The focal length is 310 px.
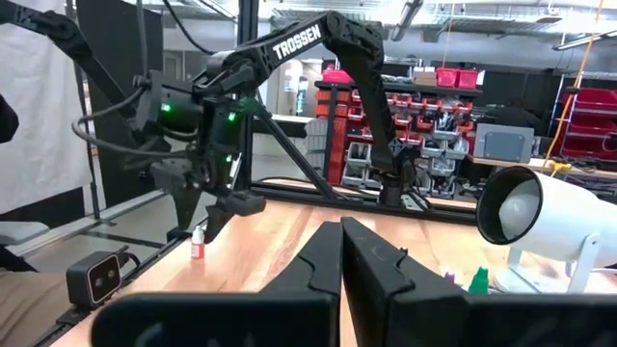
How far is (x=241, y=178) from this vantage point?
2.458ft

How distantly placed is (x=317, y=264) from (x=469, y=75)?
7.487 feet

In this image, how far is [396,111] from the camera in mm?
2174

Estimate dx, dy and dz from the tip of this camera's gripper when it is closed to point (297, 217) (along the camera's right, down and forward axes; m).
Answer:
(-0.037, 0.071, 0.548)

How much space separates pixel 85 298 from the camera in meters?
0.34

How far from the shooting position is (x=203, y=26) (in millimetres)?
4518

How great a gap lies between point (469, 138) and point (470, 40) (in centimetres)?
290.1

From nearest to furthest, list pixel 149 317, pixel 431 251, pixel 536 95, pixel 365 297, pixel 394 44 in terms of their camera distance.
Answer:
pixel 149 317
pixel 365 297
pixel 431 251
pixel 536 95
pixel 394 44

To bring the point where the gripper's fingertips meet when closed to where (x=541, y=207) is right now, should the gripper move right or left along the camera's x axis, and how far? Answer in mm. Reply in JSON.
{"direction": "right", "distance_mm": 256}

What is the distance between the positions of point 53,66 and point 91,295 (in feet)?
7.51

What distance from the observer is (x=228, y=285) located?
0.41 m

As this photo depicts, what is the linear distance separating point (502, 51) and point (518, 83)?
796 mm

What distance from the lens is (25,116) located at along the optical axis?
1847 millimetres

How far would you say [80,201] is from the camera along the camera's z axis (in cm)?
226.3

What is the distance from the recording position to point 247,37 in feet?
2.21

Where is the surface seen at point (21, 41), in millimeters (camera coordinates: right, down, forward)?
(-1658, -763, 1785)

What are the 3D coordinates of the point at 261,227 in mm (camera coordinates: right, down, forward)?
(-92, 101, 596)

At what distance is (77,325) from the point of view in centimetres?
32.4

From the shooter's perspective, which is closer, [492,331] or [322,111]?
[492,331]

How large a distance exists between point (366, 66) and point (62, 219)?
245.2 centimetres

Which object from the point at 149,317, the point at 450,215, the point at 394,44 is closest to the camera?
the point at 149,317

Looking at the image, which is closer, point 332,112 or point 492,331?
point 492,331

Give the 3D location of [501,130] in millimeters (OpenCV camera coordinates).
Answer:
(1240, -285, 2010)

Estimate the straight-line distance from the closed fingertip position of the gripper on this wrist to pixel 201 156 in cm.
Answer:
33.7

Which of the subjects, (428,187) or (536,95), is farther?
(536,95)

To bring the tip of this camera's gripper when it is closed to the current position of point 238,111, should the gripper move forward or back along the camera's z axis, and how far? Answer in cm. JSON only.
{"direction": "forward", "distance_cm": 31.9}

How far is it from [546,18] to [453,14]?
107.1cm
